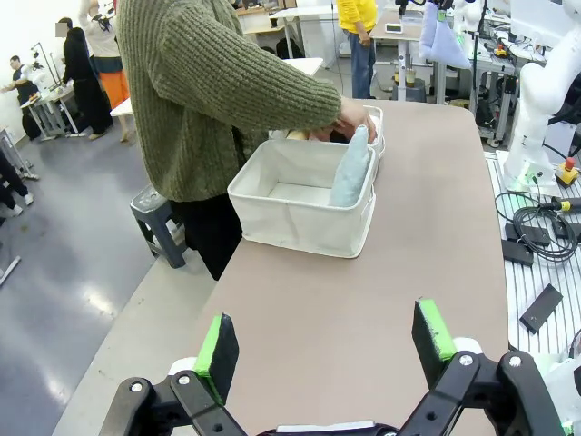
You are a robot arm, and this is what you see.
Please report the distance between the lens and the point at [393, 379]. Answer in meters. Use a full sentence.
Answer: The photo places the point at [393, 379] at a depth of 0.49 m.
Which one's further back, the point at [512, 112] or the point at [450, 133]? Use a full sentence.
Answer: Between the point at [450, 133] and the point at [512, 112], the one that lies farther from the camera is the point at [512, 112].
How far away does the point at [133, 235] sit from the point where this was shot? Answer in meters. Use a full sentence.
Answer: The photo places the point at [133, 235] at a depth of 2.21 m.
please estimate depth for the point at [95, 319]
Answer in meters. Use a full sentence.
Answer: Seen from the camera, the point at [95, 319] lies at a depth of 1.72 m.
What is the distance between the camera and the point at [9, 234]? Answer in meters. Use a full sentence.
Answer: The distance from the camera to the point at [9, 234] comes out to 2.52 m.
